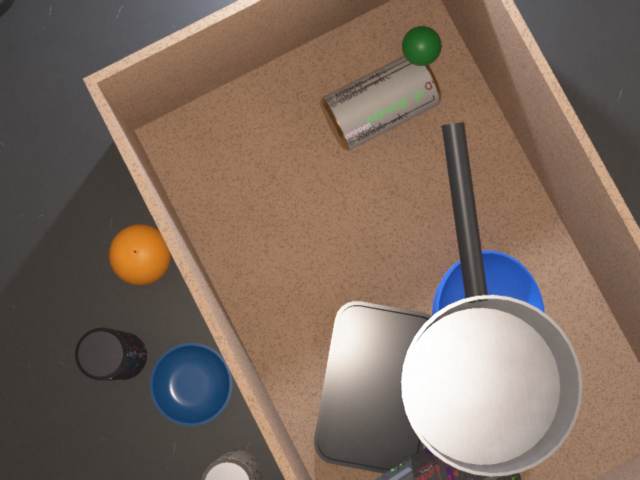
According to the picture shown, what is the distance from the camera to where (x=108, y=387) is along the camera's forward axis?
1303 millimetres

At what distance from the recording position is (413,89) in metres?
1.269

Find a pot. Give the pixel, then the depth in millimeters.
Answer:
(488, 362), 1199 millimeters

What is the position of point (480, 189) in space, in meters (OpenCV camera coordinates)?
(0.181, -0.057, 1.321)

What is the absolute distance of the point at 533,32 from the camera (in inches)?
52.92

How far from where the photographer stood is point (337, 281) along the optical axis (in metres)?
1.311

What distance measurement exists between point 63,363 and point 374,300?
0.354 m

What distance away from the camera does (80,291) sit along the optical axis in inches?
51.78

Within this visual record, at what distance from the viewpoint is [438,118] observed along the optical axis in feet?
4.366

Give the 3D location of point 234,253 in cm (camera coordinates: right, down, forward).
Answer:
(-9.6, 1.5, 131.5)

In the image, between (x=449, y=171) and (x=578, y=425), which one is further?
(x=578, y=425)

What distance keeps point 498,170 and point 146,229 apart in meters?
0.399

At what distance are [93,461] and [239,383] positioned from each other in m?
0.296

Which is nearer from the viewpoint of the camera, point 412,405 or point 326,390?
point 412,405

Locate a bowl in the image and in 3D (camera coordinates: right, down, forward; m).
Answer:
[191,384], at (-0.142, 0.160, 1.298)

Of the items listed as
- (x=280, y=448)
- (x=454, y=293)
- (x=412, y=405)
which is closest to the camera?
(x=280, y=448)

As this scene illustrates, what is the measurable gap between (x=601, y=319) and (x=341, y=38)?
432mm

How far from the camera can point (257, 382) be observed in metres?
1.216

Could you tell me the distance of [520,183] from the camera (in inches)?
52.02
